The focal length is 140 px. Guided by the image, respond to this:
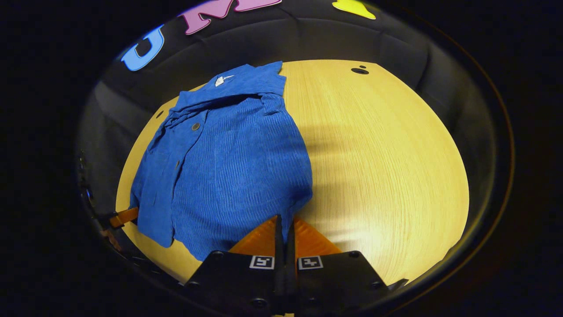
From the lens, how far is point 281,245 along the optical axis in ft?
0.288

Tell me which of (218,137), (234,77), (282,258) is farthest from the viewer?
(234,77)

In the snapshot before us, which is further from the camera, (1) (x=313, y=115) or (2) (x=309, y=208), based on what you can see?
(1) (x=313, y=115)

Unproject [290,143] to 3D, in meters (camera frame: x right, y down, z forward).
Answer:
(0.009, -0.027, 0.178)

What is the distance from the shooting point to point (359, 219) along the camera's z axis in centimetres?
13.5

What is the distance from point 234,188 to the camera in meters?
0.160

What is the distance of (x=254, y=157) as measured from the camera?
0.582 feet

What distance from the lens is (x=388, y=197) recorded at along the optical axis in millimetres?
138

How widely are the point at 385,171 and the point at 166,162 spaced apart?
15.53 inches

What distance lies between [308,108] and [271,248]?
0.796 ft

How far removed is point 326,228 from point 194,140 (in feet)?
0.887

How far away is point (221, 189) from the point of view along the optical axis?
0.162 meters

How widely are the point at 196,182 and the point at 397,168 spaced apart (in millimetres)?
291

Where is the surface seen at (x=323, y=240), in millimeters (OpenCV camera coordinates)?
(33, 71, 94)

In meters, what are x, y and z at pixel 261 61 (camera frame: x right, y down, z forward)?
(-0.080, -0.433, 0.397)

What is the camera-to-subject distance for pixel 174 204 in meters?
0.155

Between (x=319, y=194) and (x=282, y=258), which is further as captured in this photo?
(x=319, y=194)

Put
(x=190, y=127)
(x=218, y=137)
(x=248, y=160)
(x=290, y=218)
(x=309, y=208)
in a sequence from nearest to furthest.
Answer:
(x=290, y=218)
(x=309, y=208)
(x=248, y=160)
(x=218, y=137)
(x=190, y=127)

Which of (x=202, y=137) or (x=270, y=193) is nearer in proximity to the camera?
(x=270, y=193)

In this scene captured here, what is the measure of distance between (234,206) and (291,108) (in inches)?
8.31

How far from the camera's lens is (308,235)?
10.3 centimetres

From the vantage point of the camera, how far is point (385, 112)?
20.4 cm

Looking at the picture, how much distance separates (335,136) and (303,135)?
4.8 cm
